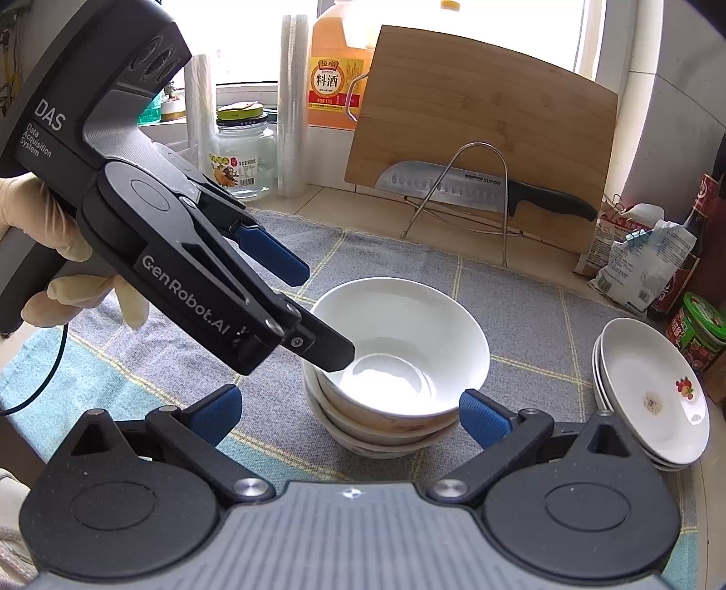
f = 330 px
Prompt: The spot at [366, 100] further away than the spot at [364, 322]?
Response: Yes.

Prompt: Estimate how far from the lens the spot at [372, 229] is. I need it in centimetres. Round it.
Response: The spot at [372, 229] appears at a camera distance of 45 cm.

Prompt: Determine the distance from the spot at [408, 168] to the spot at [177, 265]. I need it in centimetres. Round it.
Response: The segment joining the spot at [408, 168] and the spot at [177, 265] has a length of 38 cm.

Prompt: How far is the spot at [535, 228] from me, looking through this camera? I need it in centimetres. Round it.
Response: The spot at [535, 228] appears at a camera distance of 38 cm.

